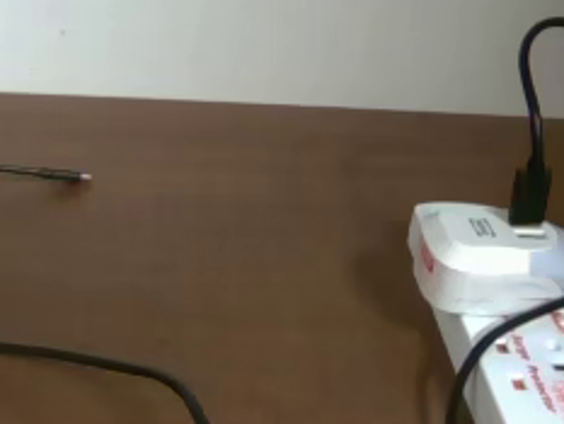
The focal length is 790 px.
Q: I need to know: is point column 390, row 163 over 1000 millimetres from the camera?
A: no
Q: distance from camera to point column 528, row 25?
A: 622 millimetres
Q: Work out how far point column 286, row 23 is from the camera's viewpoint.
A: 601 millimetres
Q: Is point column 173, row 98 nearer than 400 millimetres to the camera or not?
A: no
Q: i need the depth for point column 141, row 6
A: 582 millimetres
Q: Work out how far point column 308, row 8 is from the camera's viewpoint.
A: 596 millimetres
Q: i need the depth for point column 497, row 124
A: 644 millimetres
